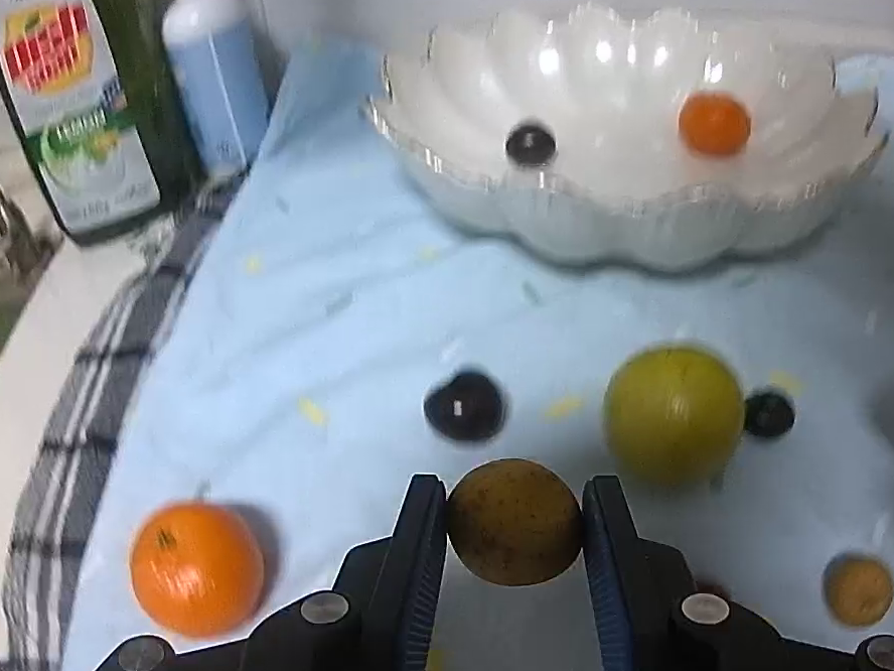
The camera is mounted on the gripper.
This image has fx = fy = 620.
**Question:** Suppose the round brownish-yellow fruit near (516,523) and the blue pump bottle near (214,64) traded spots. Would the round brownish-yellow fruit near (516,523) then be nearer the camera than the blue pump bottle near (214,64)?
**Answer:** No.

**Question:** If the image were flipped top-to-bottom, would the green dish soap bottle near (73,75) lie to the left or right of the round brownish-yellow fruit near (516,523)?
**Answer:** Left.

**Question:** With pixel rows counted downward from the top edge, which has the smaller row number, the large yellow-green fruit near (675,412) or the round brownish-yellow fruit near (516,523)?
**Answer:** The large yellow-green fruit.

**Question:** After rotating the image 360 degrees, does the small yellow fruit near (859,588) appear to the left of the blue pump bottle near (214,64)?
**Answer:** No.

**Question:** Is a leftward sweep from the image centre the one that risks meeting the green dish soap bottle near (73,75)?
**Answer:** Yes.

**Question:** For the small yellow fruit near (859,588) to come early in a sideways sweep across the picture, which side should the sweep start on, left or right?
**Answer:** Right.

